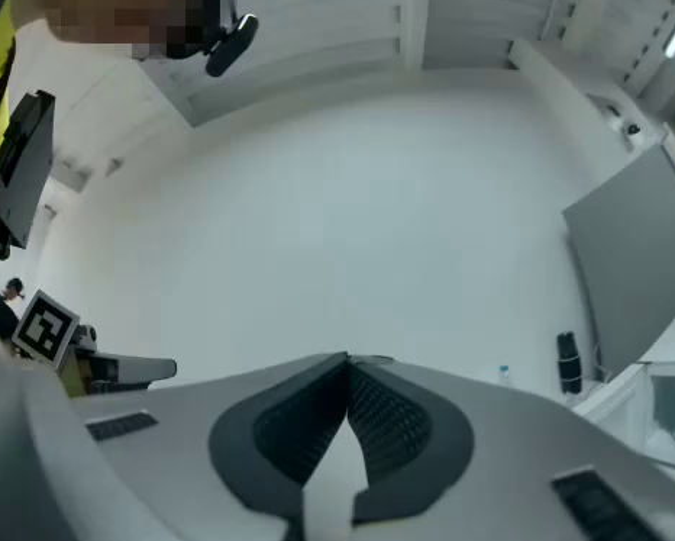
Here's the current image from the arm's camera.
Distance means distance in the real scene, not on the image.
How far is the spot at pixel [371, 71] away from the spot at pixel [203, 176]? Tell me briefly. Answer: They're about 139.7 centimeters apart.
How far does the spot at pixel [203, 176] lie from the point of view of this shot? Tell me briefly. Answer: I'd say 113.3 centimeters.
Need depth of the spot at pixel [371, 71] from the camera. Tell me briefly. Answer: That's 122.5 centimeters.
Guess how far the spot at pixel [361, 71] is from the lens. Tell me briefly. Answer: 122.5 centimeters.
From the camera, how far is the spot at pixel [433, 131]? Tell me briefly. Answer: The spot at pixel [433, 131] sits about 101.6 centimeters away.
